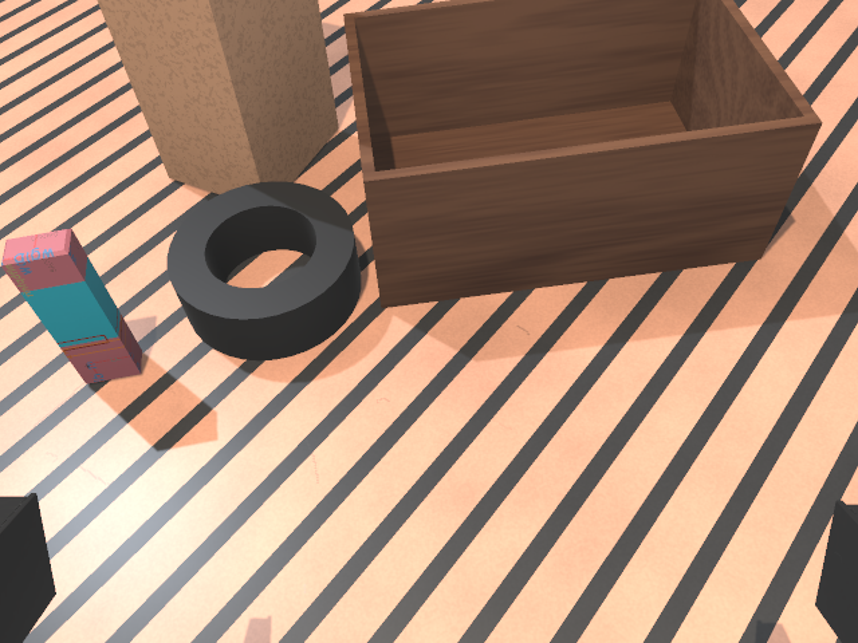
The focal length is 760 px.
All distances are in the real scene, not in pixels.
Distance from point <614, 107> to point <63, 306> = 190 mm
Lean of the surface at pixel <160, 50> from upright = 0°
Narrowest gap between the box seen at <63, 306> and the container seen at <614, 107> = 70 mm
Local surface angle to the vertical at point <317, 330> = 0°
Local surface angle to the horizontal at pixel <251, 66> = 90°
